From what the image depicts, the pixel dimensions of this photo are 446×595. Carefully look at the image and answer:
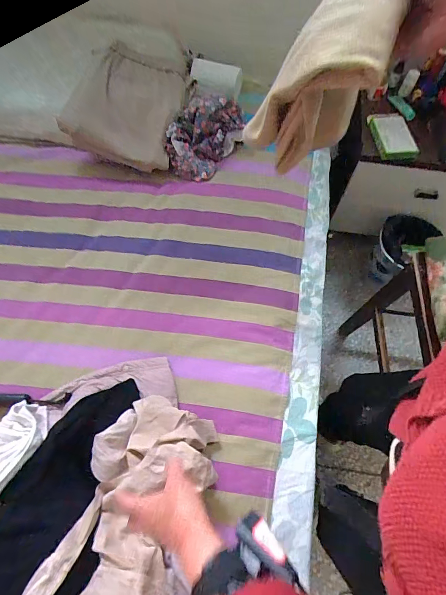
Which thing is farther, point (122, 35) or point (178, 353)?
point (122, 35)

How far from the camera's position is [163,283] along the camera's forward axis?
749 millimetres

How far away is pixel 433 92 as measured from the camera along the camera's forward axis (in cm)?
104.5

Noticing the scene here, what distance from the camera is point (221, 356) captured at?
667 millimetres

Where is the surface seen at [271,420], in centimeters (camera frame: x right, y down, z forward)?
(9.1, 23.2, 63.1)

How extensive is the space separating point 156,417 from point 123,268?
1.199 feet

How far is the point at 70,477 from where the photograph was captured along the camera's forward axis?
521 mm

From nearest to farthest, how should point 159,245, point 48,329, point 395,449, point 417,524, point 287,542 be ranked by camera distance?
point 417,524 → point 395,449 → point 287,542 → point 48,329 → point 159,245

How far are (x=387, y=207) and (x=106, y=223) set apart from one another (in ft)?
2.97

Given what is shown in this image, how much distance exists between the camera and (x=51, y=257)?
773 mm

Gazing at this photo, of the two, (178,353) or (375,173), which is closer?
(178,353)

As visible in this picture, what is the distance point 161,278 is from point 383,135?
782mm

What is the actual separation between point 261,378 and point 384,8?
55.5 centimetres

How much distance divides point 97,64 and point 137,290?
27.66 inches

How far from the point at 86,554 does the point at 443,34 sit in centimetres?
76.2

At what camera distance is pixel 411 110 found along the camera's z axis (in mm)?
1039

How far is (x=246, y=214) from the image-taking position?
2.663ft

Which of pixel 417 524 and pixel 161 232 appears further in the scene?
pixel 161 232

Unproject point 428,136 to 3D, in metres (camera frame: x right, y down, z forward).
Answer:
(0.650, -0.508, 1.058)

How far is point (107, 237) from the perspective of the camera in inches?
31.67

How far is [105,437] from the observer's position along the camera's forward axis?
508mm

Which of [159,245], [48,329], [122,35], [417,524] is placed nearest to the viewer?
[417,524]

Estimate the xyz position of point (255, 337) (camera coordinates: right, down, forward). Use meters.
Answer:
(0.066, 0.082, 0.685)
